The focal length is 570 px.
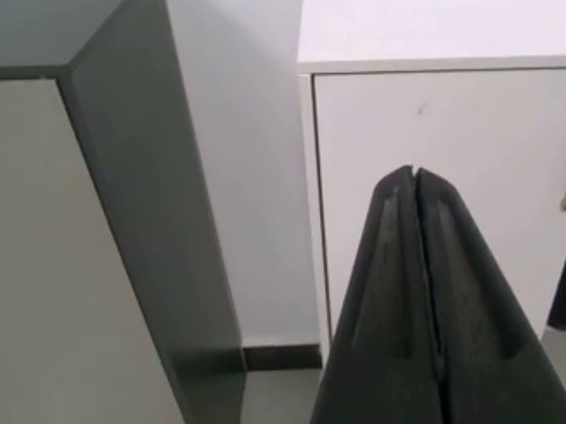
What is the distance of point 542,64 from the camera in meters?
0.41

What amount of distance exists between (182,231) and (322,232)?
25.9 centimetres

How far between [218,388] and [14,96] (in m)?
0.59

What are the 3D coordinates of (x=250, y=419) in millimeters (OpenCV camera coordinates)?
(-58, 382, 1076)

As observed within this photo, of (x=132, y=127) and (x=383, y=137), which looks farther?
(x=132, y=127)

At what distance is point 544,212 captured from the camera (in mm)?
505

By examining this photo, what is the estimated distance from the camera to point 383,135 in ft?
1.51

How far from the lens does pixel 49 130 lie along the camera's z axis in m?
0.48

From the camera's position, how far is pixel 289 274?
0.98 metres

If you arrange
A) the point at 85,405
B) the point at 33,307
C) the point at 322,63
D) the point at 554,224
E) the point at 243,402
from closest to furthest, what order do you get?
the point at 322,63 → the point at 554,224 → the point at 33,307 → the point at 85,405 → the point at 243,402

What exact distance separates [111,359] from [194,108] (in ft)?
1.08

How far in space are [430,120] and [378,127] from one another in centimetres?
4.2

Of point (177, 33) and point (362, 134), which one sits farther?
point (177, 33)

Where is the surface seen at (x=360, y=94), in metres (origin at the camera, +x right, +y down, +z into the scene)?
(0.060, -0.090, 0.436)

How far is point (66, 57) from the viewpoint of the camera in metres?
0.46

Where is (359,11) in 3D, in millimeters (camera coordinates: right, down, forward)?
(67, -177, 500)

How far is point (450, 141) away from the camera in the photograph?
1.509 ft

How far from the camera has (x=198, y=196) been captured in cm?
81.3

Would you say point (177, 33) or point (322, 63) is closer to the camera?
point (322, 63)

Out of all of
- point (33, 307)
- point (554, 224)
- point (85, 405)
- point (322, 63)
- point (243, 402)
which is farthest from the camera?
point (243, 402)

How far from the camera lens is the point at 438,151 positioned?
46.7 cm

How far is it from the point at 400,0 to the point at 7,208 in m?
0.39

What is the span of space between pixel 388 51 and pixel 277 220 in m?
0.50
